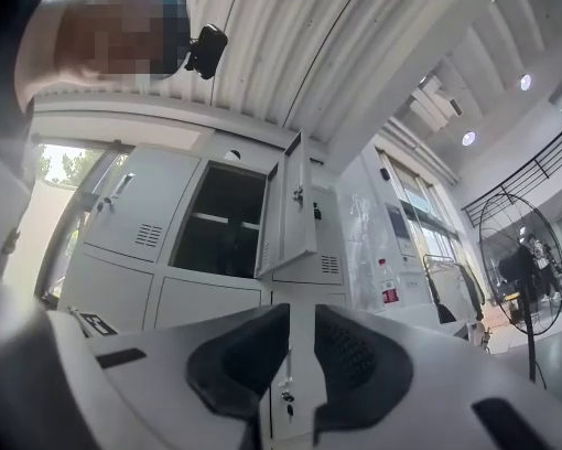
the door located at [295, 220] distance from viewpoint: 15in.
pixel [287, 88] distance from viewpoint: 48in.
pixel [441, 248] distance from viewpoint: 92in.
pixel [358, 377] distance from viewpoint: 2in.
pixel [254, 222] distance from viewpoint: 24in.
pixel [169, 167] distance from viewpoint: 22in.
